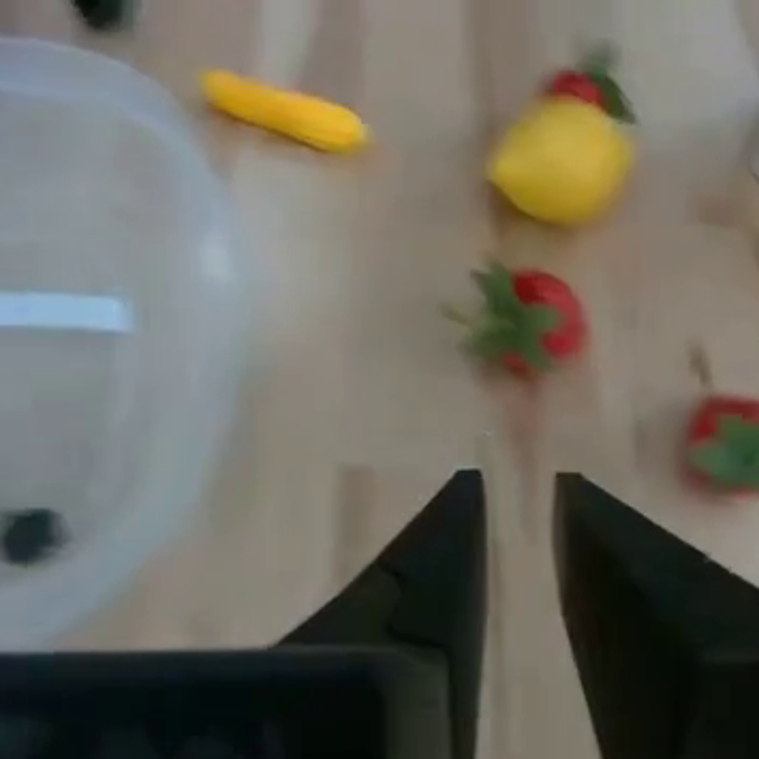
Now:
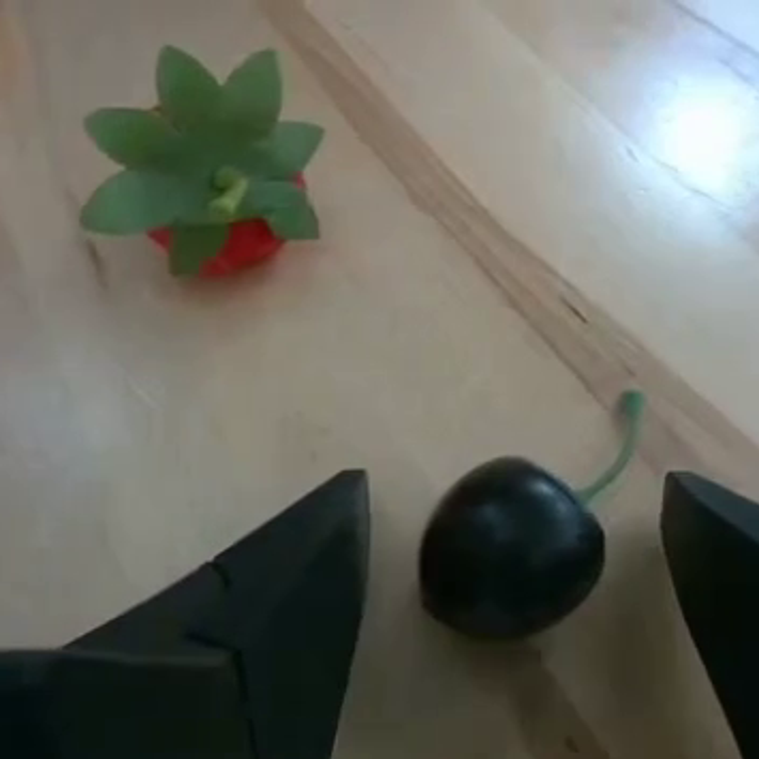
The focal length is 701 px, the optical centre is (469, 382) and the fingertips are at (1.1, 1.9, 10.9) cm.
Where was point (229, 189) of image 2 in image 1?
[754, 466]
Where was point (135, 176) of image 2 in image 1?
[719, 444]
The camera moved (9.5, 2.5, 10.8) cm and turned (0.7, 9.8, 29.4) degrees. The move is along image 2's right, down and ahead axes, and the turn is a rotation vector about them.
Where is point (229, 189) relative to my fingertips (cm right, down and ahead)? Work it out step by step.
Same point in image 1: (754, 466)
Lens distortion: small
Without the rotation = (754, 466) rotated by (-0.7, -9.8, -29.4) degrees = (633, 356)
Parallax in x = 633 - 229 = 404 px
Pixels from centre = 633 - 469 = 164 px
Depth = (focal length * move right - pixels from centre * move ahead) / parallax = (701 * 9.5 - 164 * 10.8) / 404 = (6659.5 - 1771.2) / 404 = 4888.3 / 404 = 12.1 cm
Right of the camera = (x - centre x) * depth / focal length = (229 - 469) * 12.1 / 701 = -4.1 cm
Down from the camera = (y - centre y) * depth / focal length = (189 - 382) * 12.1 / 701 = -3.3 cm
From the fingertips = (right, down, depth) - fingertips = (-4.1, -3.3, 12.1) - (1.1, 1.9, 10.9) = (-5.2, -5.2, 1.2) cm
Between the fingers? no
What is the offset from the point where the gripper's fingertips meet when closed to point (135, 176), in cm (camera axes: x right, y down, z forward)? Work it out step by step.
Same point in image 1: (719, 444)
Lens distortion: small
Without the rotation = (719, 444) rotated by (-0.7, -9.8, -29.4) degrees = (596, 354)
Parallax in x = 596 - 135 = 461 px
Pixels from centre = 596 - 469 = 127 px
Depth = (focal length * move right - pixels from centre * move ahead) / parallax = (701 * 9.5 - 127 * 10.8) / 461 = (6659.5 - 1371.6) / 461 = 5287.9 / 461 = 11.5 cm
Right of the camera = (x - centre x) * depth / focal length = (135 - 469) * 11.5 / 701 = -5.5 cm
Down from the camera = (y - centre y) * depth / focal length = (176 - 382) * 11.5 / 701 = -3.4 cm
From the fingertips = (right, down, depth) - fingertips = (-5.5, -3.4, 11.5) - (1.1, 1.9, 10.9) = (-6.6, -5.3, 0.6) cm
Between the fingers? no
